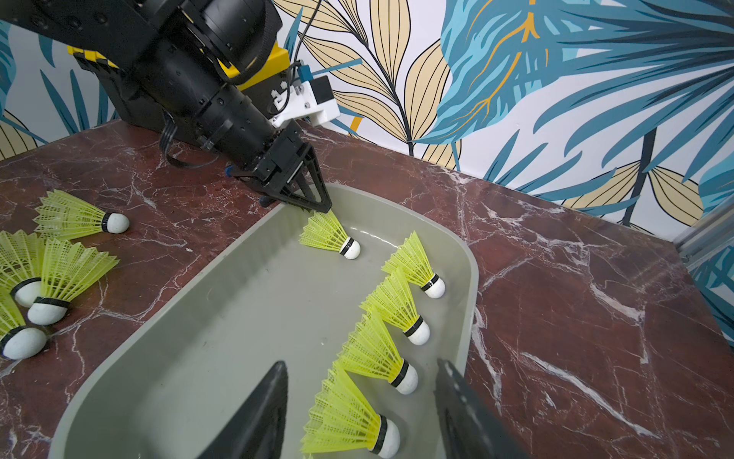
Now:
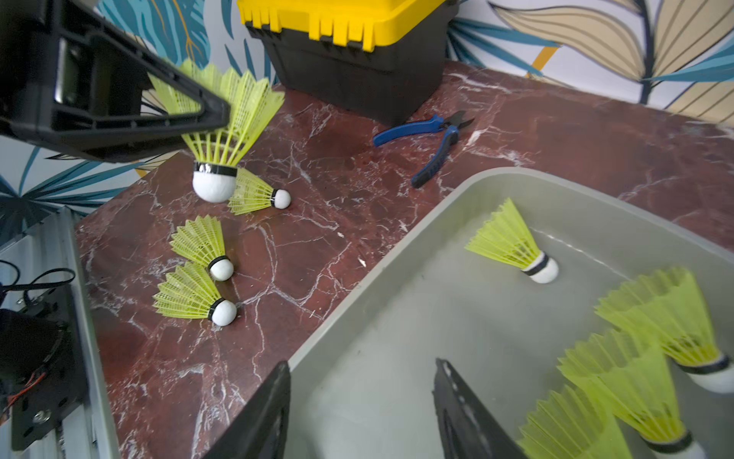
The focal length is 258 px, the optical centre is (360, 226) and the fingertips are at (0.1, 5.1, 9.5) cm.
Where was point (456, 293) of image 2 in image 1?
[292, 277]
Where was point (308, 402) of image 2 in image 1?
[143, 401]
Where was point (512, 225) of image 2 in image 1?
[328, 219]
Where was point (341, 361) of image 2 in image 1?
[185, 353]
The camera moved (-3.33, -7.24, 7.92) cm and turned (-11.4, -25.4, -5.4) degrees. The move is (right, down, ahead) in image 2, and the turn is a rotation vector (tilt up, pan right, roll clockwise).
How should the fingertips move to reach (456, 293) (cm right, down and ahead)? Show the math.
Same point in image 1: (292, 277)
Lens distortion: small
With the camera's turn undone = (292, 277) rotated by (11.4, 25.4, 5.4) degrees = (407, 223)
Shift in y = 223 − 293 = -70 px
Pixels from centre = 223 − 226 = -3 px
Depth = (focal length × move down − pixels from centre × move ahead) ÷ shift = (258 × (-7.24) − (-3) × 7.92) ÷ (-70) = (-1867.92 − (-23.76)) ÷ (-70) = -1844.16 ÷ (-70) = 26.3 cm
Right of the camera ≈ 9.8 cm
Down from the camera ≈ 6.4 cm
From the fingertips = (right, down, depth) − fingertips = (9.8, 6.4, 26.3) − (0.1, 5.1, 9.5) = (9.7, 1.3, 16.8) cm
Is that point where the fingertips would close? no
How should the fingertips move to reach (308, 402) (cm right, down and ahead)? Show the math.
Same point in image 1: (143, 401)
Lens distortion: small
With the camera's turn undone = (143, 401) rotated by (11.4, 25.4, 5.4) degrees = (294, 297)
Shift in y = 297 − 402 = -105 px
Pixels from centre = 297 − 226 = 71 px
Depth = (focal length × move down − pixels from centre × move ahead) ÷ shift = (258 × (-7.24) − 71 × 7.92) ÷ (-105) = (-1867.92 − 562.32) ÷ (-105) = -2430.24 ÷ (-105) = 23.1 cm
Right of the camera ≈ -4.7 cm
Down from the camera ≈ 14.7 cm
From the fingertips = (right, down, depth) − fingertips = (-4.7, 14.7, 23.1) − (0.1, 5.1, 9.5) = (-4.8, 9.6, 13.6) cm
Is that point where the fingertips would close? no
